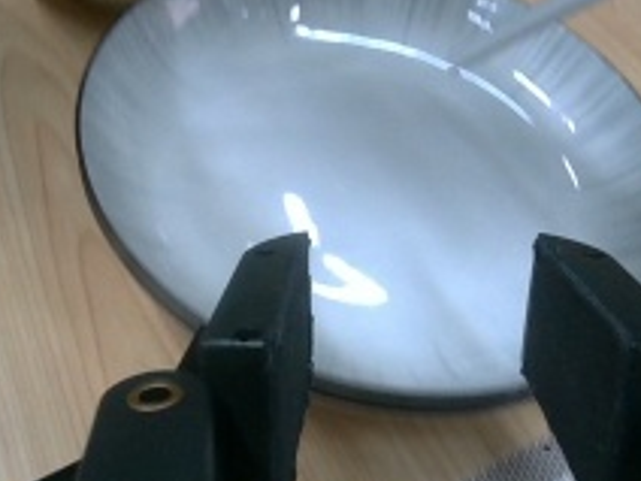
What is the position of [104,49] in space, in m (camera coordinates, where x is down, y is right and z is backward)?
(-0.054, -0.062, -0.193)

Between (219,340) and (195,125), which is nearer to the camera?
(219,340)

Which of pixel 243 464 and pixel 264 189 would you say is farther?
pixel 264 189

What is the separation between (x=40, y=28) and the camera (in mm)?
253

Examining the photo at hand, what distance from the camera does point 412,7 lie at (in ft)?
0.82

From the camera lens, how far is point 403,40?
0.830ft

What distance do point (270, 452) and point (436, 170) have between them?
0.519 feet

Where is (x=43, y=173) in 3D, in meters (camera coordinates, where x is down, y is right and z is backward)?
(-0.021, -0.087, -0.211)

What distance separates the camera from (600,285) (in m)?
0.09

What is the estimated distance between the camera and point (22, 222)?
19.9 centimetres

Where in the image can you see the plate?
(379, 170)

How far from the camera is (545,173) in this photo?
22.4 cm

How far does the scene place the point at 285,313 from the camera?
8.2cm

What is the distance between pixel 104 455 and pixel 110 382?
11.6 cm

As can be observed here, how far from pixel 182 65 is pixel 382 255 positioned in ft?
0.30

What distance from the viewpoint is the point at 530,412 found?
18.5 centimetres

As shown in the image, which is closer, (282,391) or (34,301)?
(282,391)

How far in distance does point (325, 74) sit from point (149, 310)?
0.11 meters
